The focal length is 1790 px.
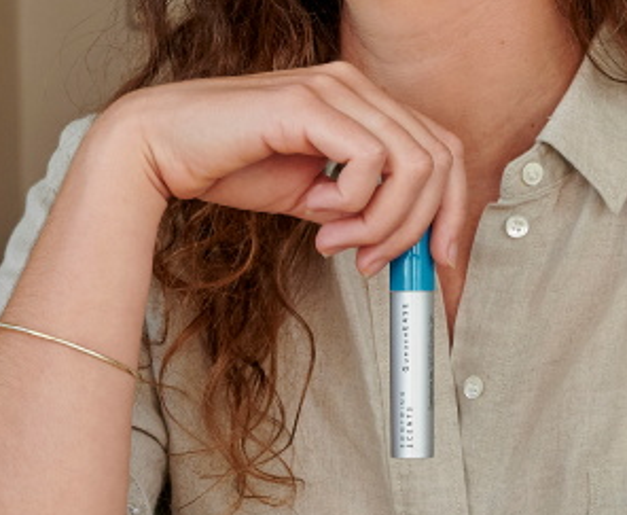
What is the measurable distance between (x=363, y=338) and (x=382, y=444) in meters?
0.09

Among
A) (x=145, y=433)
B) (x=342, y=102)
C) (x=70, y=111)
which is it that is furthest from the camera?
(x=70, y=111)

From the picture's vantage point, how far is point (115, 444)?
1159 mm

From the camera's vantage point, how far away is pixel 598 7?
1451mm

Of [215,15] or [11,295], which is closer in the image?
[11,295]

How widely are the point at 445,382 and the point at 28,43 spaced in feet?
13.1

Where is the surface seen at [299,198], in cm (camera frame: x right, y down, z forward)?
(-1, -4, 122)

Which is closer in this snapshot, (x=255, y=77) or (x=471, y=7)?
(x=255, y=77)

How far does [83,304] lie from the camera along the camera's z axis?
45.9 inches

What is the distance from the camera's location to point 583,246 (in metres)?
1.36

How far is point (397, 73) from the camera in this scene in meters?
1.48

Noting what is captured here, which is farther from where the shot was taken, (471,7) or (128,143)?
(471,7)

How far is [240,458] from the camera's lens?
4.50 feet

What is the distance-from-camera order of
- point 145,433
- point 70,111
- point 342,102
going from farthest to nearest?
point 70,111 > point 145,433 > point 342,102

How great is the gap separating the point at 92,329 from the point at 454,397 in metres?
0.31

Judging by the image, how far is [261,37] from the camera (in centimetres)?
156

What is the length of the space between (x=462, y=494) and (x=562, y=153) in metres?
0.27

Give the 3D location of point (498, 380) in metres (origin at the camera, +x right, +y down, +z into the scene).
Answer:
(0.14, 0.09, 1.35)

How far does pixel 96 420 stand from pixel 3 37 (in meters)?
4.05

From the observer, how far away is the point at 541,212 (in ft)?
4.51

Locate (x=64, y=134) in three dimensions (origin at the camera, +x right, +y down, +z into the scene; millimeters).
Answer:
(-210, -103, 1539)

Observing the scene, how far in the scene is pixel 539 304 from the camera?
1.36 metres

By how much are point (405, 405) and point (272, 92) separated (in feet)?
0.77
